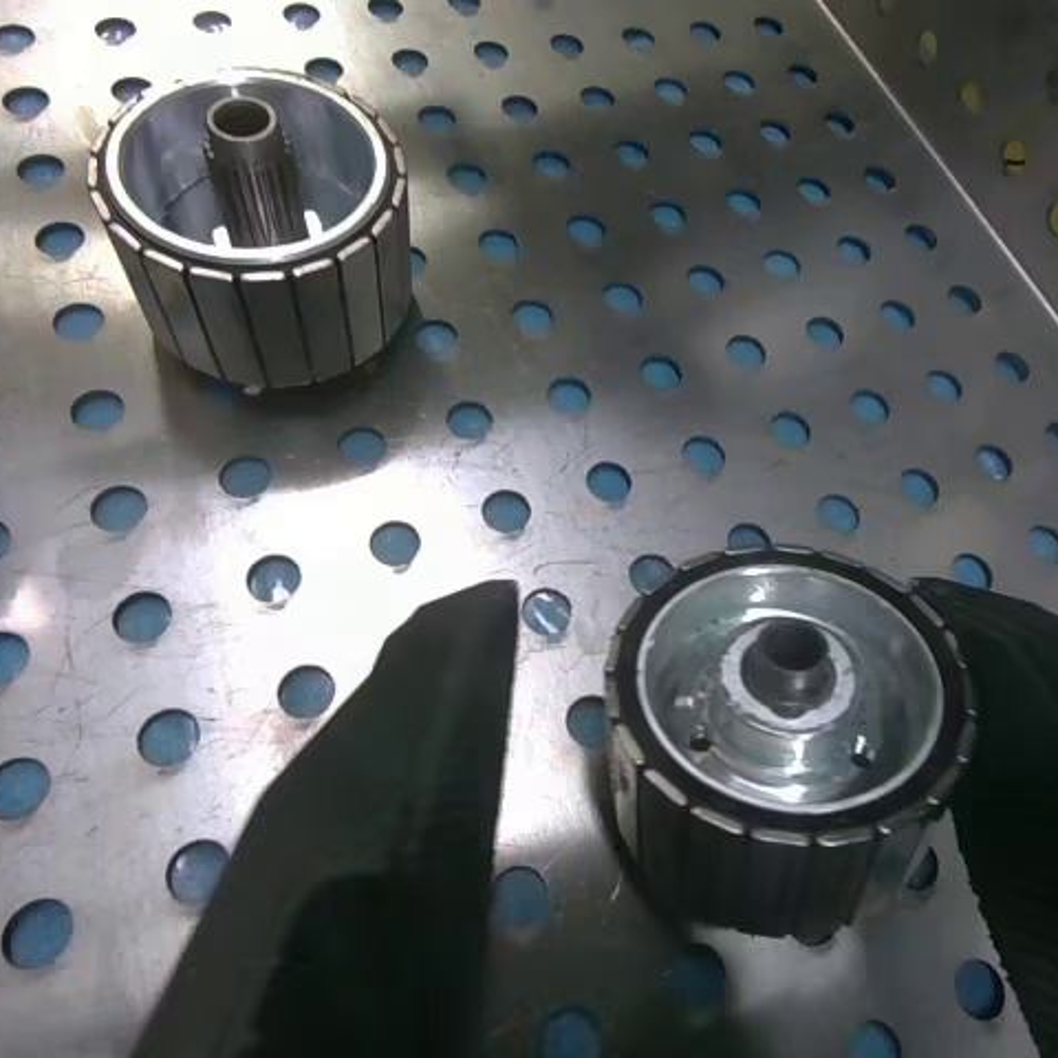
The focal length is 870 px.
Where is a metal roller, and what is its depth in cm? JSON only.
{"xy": [250, 188], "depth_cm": 10.5}
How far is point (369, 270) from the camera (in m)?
0.108
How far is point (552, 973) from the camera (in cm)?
9.1
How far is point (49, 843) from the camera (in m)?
0.090
